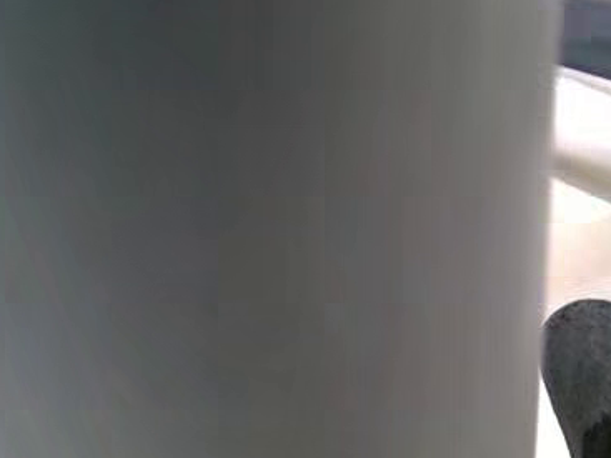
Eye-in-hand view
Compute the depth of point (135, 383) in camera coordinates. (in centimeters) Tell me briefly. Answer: Approximately 5.4 centimetres.
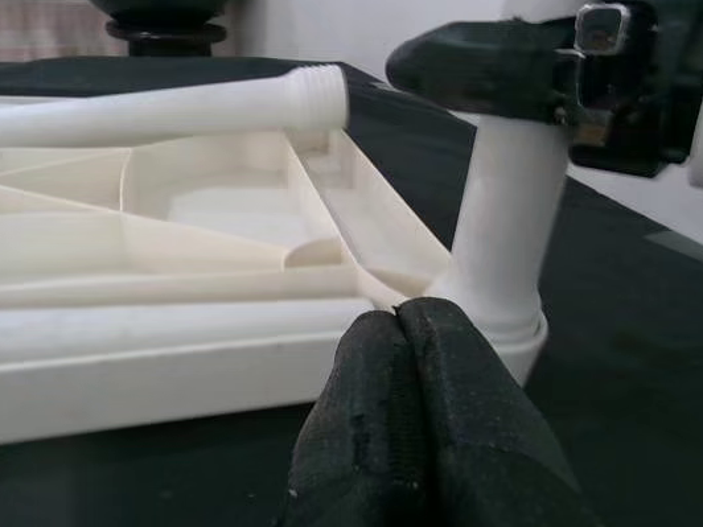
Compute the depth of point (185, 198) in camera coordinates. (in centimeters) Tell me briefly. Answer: Approximately 32.4 centimetres.
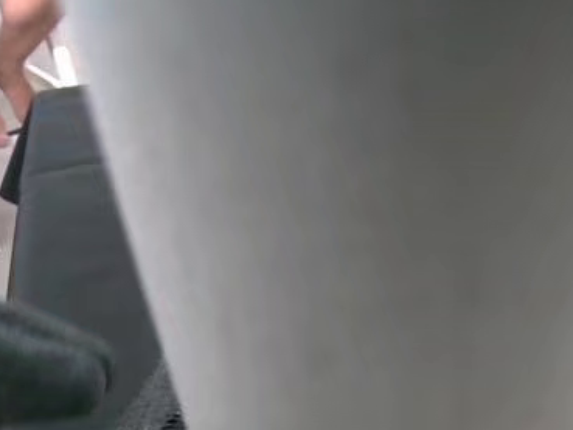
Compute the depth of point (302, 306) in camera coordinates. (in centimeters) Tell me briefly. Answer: Approximately 4.9 centimetres.
